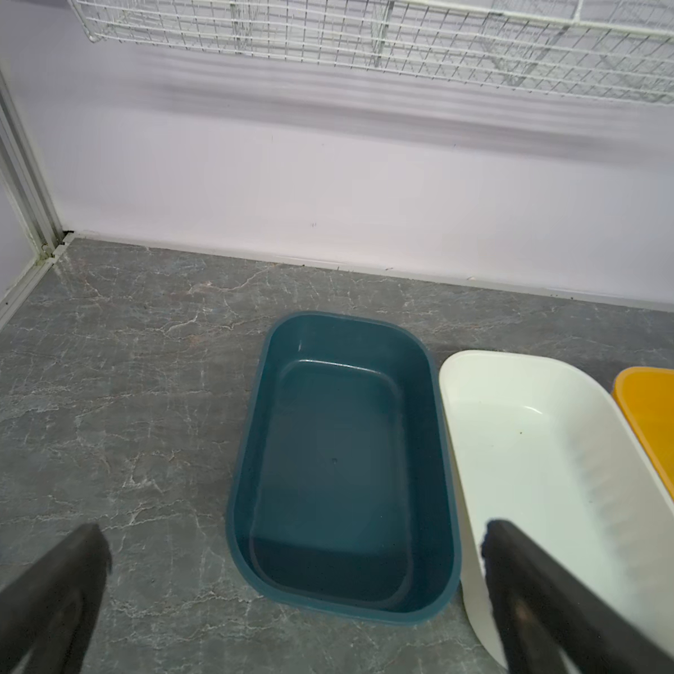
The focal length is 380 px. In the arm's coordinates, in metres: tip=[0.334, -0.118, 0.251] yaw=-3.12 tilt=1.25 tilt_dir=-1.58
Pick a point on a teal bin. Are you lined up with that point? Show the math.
Teal bin: pixel (347, 324)
Going straight down, the gripper lands at: (254, 669)
Gap right in the picture ~ 0.084 m
Gap up in the picture ~ 0.254 m
Picture right, in the arm's axes = (cos(yaw), sin(yaw)) = (cos(-3.12), sin(-3.12)) = (-1.000, -0.022)
Picture up, in the arm's axes = (-sin(yaw), cos(yaw)) = (0.022, -1.000)
Move = gap right * picture right + gap up * picture up = 0.084 * (-1.000, -0.022) + 0.254 * (0.022, -1.000) = (-0.078, -0.256) m
New position = tip + move = (0.334, -0.118) + (-0.078, -0.256) = (0.256, -0.374) m
Length of the move = sqrt((-0.078)**2 + (-0.256)**2) = 0.268 m
Lined up (within 0.02 m)? 0.268 >= 0.02, so no
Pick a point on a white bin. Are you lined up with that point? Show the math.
White bin: pixel (517, 358)
Going straight down, the gripper lands at: (254, 669)
Gap right in the picture ~ 0.248 m
Gap up in the picture ~ 0.216 m
Picture right, in the arm's axes = (cos(yaw), sin(yaw)) = (cos(-3.12), sin(-3.12)) = (-1.000, -0.022)
Picture up, in the arm's axes = (-sin(yaw), cos(yaw)) = (0.022, -1.000)
Move = gap right * picture right + gap up * picture up = 0.248 * (-1.000, -0.022) + 0.216 * (0.022, -1.000) = (-0.243, -0.221) m
New position = tip + move = (0.334, -0.118) + (-0.243, -0.221) = (0.091, -0.339) m
Length of the move = sqrt((-0.243)**2 + (-0.221)**2) = 0.328 m
Lined up (within 0.02 m)? 0.328 >= 0.02, so no
